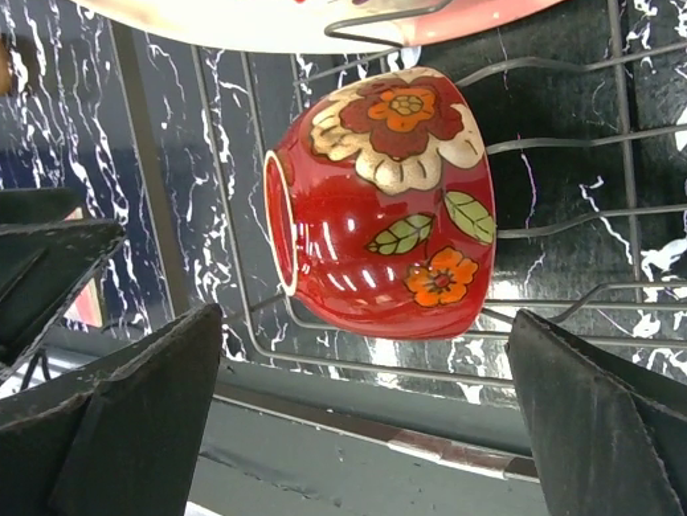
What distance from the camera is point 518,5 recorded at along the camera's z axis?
221 millimetres

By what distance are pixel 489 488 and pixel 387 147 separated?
232mm

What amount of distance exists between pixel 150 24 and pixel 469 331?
8.52 inches

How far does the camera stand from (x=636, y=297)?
23.1cm

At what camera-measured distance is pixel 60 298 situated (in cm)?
24.3

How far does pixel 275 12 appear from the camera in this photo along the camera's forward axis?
22.3 cm

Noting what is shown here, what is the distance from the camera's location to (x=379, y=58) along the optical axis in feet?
0.937

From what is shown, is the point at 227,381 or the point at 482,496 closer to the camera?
the point at 482,496

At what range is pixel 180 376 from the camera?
0.119 meters

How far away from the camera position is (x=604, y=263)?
9.35 inches

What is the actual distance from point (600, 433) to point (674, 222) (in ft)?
0.550

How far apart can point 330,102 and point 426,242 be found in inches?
2.55

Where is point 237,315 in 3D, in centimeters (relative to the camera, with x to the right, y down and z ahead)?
(-8.4, 4.5, 41.6)

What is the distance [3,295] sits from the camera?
0.746 ft

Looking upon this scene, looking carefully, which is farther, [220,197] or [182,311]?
[182,311]

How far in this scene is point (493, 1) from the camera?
222 millimetres

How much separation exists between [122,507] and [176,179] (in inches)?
14.37

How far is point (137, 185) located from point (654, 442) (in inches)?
18.28

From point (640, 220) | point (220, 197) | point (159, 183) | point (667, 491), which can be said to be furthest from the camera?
point (159, 183)

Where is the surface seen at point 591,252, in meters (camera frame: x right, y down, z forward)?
(0.117, -0.003, 0.240)

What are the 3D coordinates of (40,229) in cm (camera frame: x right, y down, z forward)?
(-13.4, -1.3, 23.4)

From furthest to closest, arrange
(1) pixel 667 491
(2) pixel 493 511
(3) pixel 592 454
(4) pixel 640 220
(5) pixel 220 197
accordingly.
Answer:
(5) pixel 220 197, (2) pixel 493 511, (4) pixel 640 220, (3) pixel 592 454, (1) pixel 667 491

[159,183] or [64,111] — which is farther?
[64,111]
